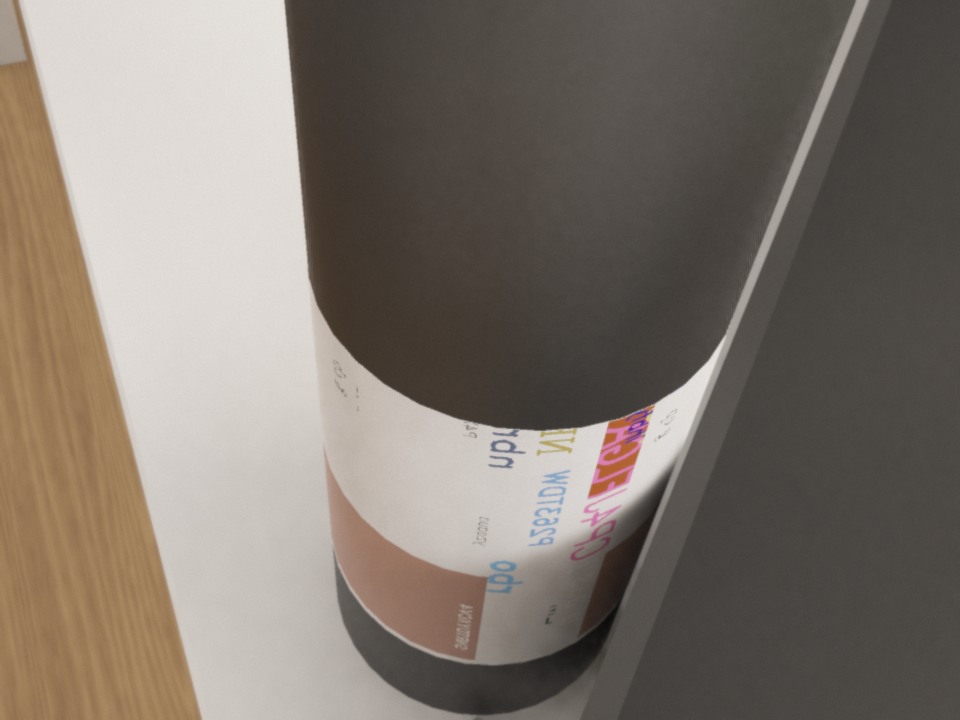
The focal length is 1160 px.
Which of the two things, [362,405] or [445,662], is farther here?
[445,662]

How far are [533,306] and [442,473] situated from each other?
0.191 feet

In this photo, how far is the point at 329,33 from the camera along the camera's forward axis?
159 mm

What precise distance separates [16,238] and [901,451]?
4.792 ft

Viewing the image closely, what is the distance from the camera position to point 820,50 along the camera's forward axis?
0.524ft

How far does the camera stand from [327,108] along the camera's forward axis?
0.172m

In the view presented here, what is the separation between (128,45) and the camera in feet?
1.626

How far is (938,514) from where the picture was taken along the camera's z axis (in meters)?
0.382

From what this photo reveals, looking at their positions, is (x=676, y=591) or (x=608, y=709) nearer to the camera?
(x=608, y=709)

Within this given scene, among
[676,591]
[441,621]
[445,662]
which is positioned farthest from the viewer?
[676,591]

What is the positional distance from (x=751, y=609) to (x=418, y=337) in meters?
0.204

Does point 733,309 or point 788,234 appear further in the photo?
point 788,234

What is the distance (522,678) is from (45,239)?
4.781 ft

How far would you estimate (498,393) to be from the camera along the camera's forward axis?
0.202m

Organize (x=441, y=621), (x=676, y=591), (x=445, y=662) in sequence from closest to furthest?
(x=441, y=621), (x=445, y=662), (x=676, y=591)

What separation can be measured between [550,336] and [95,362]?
1.405m

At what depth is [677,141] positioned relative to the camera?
0.156 metres

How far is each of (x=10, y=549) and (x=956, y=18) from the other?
1169mm

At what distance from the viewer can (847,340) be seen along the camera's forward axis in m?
0.422

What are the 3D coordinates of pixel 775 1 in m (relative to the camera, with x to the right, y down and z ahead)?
(0.038, -0.046, 0.150)

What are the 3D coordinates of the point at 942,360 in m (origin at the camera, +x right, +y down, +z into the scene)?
(0.167, 0.000, 0.420)

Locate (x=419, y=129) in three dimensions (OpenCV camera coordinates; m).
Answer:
(-0.008, -0.032, 0.159)

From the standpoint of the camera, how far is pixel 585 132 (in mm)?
152
